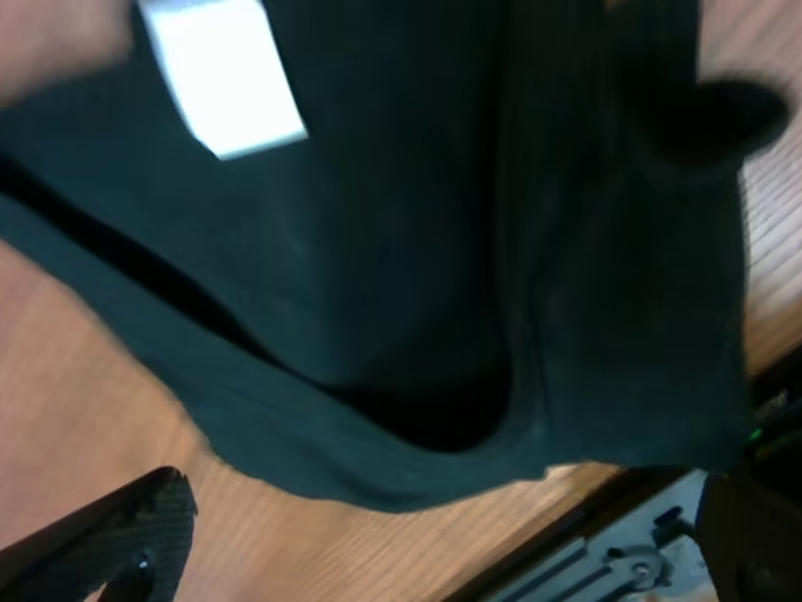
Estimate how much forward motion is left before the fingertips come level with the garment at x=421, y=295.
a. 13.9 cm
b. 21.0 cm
a. 13.9 cm
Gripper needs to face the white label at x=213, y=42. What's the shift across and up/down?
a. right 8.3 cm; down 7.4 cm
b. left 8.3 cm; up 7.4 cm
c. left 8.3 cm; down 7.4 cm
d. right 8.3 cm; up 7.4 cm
b. left 8.3 cm; up 7.4 cm
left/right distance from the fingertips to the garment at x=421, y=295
left 1.1 cm
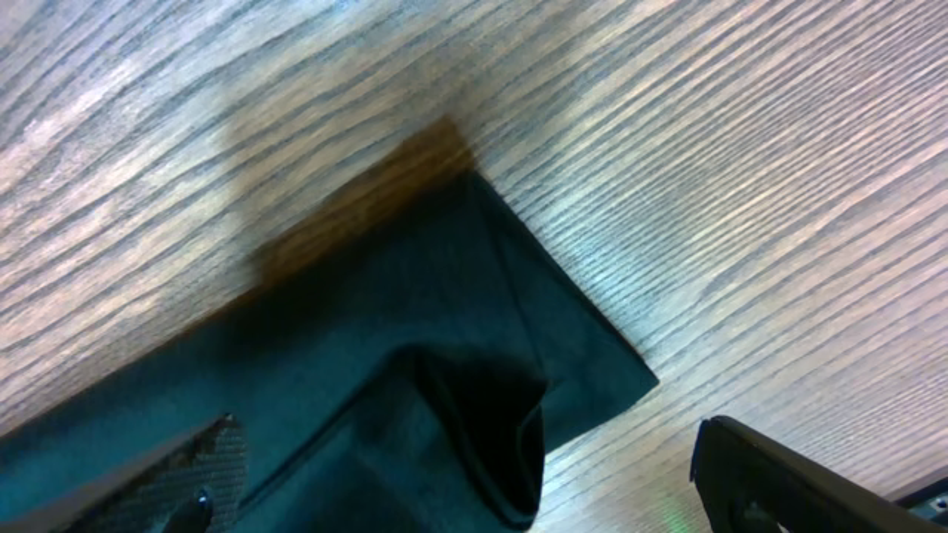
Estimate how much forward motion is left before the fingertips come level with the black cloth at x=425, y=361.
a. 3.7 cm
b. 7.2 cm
b. 7.2 cm
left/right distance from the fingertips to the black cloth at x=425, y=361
left 1.6 cm
